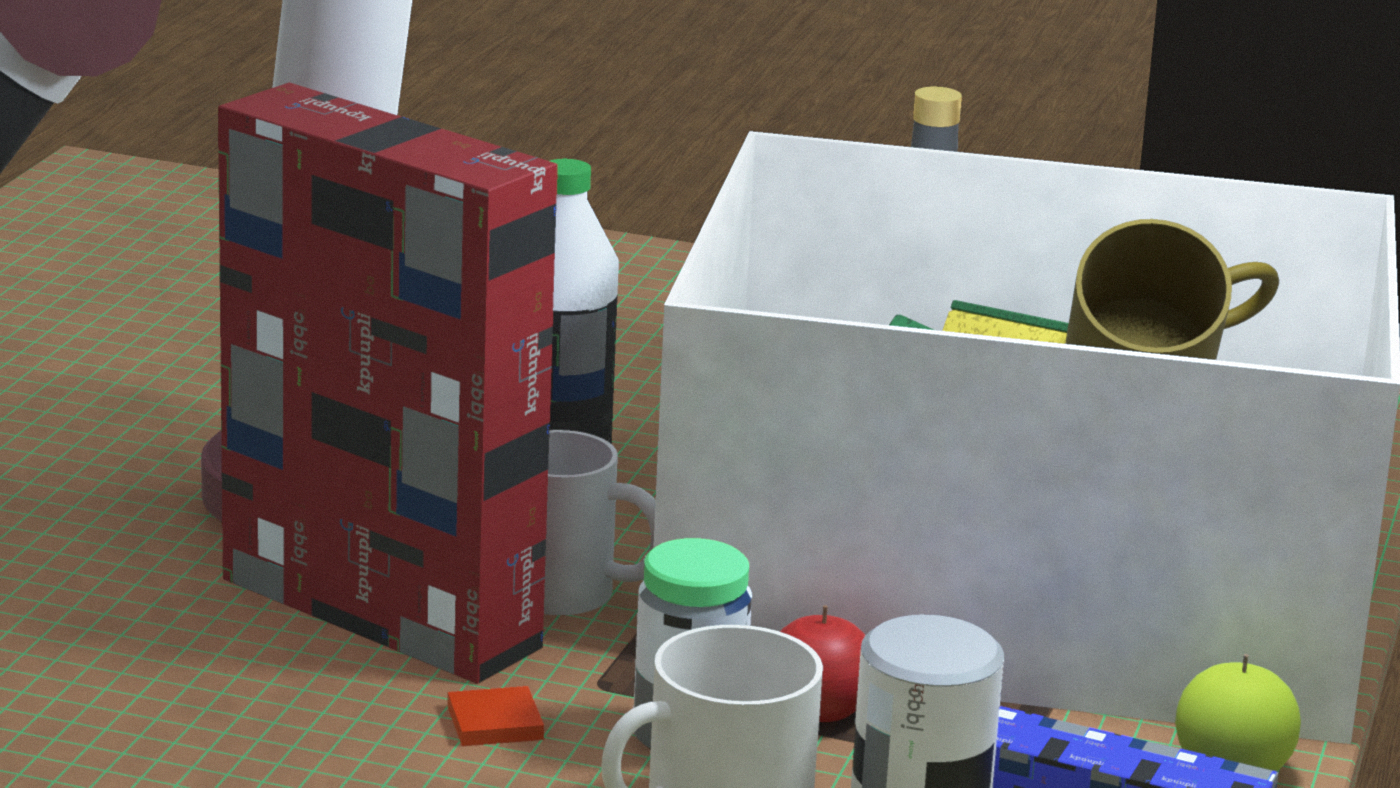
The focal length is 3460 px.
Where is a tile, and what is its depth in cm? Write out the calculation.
Pixel: (495, 716)
Opposite edges: (452, 719), (538, 712)
Apparent span = sqrt((538 - 452)^2 + (719 - 712)^2) = 86 px
Physical span: about 4.8 cm
Depth = focal length * physical span / apparent span = 3460 * 4.8 / 86 = 193.1 cm
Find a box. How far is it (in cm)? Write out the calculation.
Pixel: (386, 375)
Opposite edges: (372, 640), (388, 112)
Apparent span = sqrt((388 - 372)^2 + (640 - 112)^2) = 528 px
Physical span: about 30.6 cm
Depth = focal length * physical span / apparent span = 3460 * 30.6 / 528 = 200.5 cm
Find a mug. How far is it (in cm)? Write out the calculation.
Pixel: (1160, 291)
Opposite edges: (1076, 278), (1271, 299)
Apparent span = sqrt((1271 - 1076)^2 + (299 - 278)^2) = 196 px
Physical span: about 11.5 cm
Depth = focal length * physical span / apparent span = 3460 * 11.5 / 196 = 203.0 cm
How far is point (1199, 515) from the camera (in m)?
1.901
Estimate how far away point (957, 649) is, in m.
1.785
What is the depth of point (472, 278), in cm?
186.4
